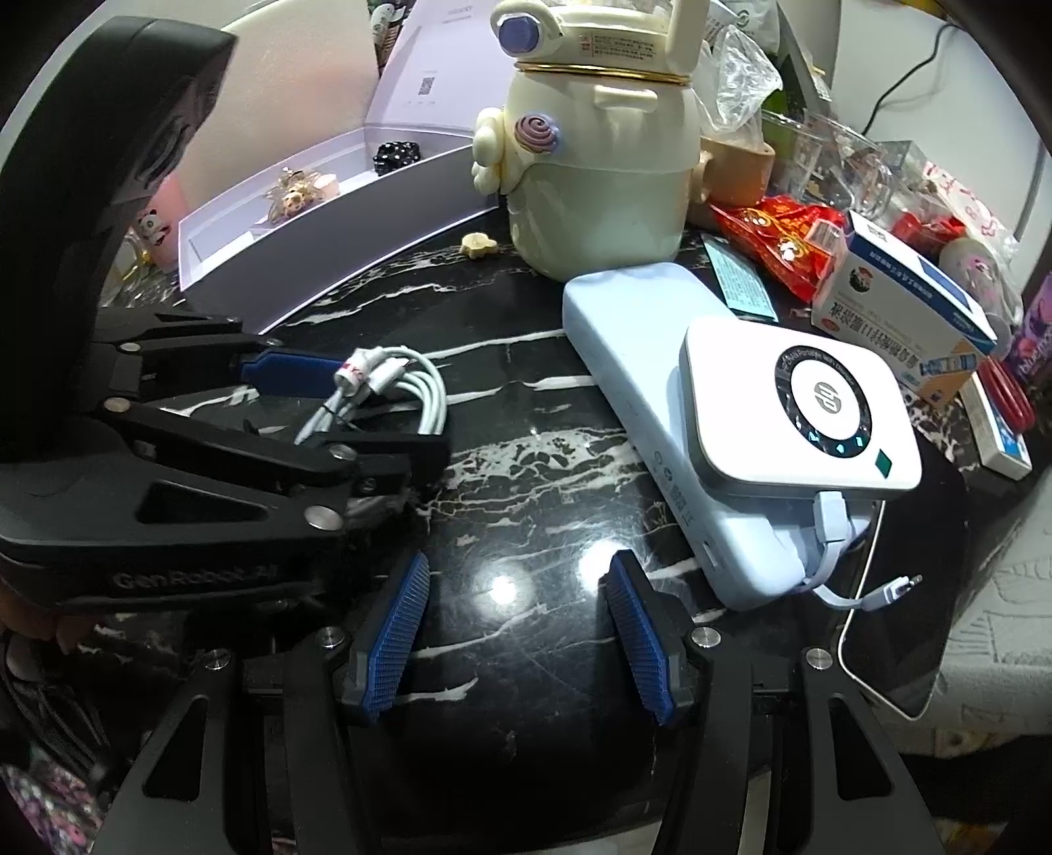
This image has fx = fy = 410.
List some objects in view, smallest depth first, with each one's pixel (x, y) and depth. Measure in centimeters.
- white portable wifi router: [772, 450]; 9.6 cm
- light blue power bank: [628, 326]; 15.0 cm
- beige ceramic mug: [725, 174]; 20.0 cm
- red snack bag: [776, 232]; 20.2 cm

